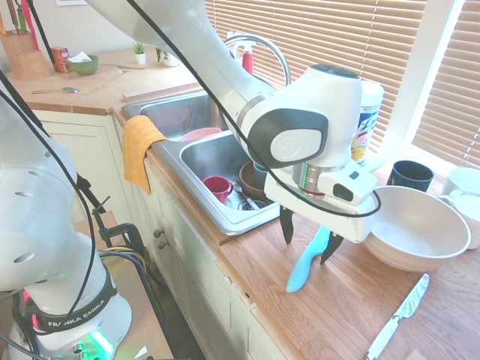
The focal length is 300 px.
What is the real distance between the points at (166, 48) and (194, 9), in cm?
7.1
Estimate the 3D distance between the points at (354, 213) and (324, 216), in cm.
5.9
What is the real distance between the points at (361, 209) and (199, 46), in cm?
31.9
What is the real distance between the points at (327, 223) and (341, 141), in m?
0.151
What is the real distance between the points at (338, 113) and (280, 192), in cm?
19.6
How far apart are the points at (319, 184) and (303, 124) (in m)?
0.119
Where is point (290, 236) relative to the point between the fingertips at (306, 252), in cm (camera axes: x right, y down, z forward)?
-2.8, -2.8, 1.7
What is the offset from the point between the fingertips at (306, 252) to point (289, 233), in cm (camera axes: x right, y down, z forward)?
-3.1, -3.5, 0.8
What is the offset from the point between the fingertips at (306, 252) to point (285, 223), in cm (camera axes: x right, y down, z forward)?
-4.2, -5.7, -0.7
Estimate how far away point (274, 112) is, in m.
0.360
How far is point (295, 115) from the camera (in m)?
0.362
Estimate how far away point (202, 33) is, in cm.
37.2
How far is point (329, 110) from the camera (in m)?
0.381
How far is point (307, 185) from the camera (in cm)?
45.5
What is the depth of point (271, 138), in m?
0.361
